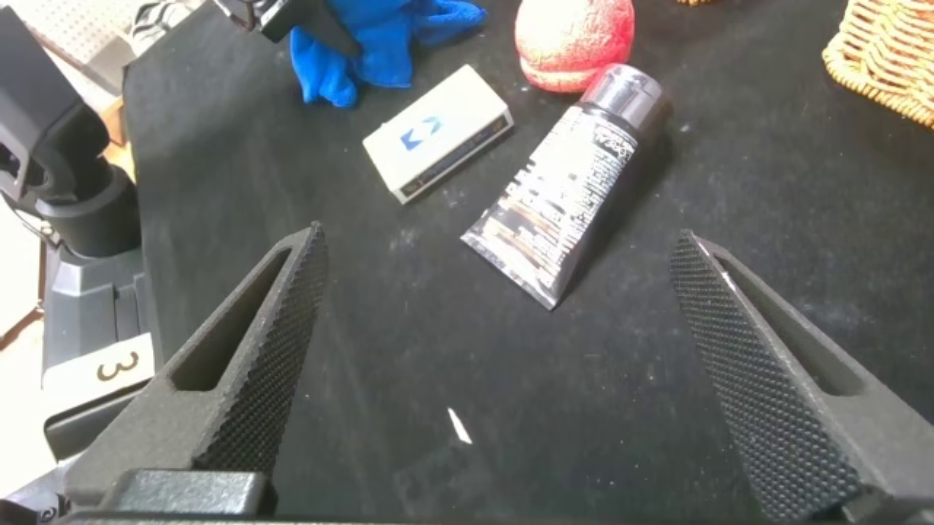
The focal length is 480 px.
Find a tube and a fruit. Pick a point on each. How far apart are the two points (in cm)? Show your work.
Tube: at (571, 190), depth ~ 25.3 cm
Fruit: at (572, 37), depth ~ 27.1 cm
Difference across the image ~ 9.1 cm
Depth difference = 27.1 - 25.3 = 1.8 cm
Straight-line distance = sqrt(difference across the image**2 + depth difference**2) = sqrt(9.1**2 + 1.8**2) = 9.3 cm
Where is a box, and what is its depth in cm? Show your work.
Pixel: (438, 133)
Edges: (380, 176), (493, 92)
Span in pixels = sqrt((493 - 380)**2 + (176 - 92)**2) = 141 px
Real span ~ 9.8 cm
Depth = focal length * real span / span in pixels = 480 * 9.8 / 141 = 33.4 cm
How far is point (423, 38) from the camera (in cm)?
39.8
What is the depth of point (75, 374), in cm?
41.9
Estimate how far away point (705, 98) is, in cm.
27.5
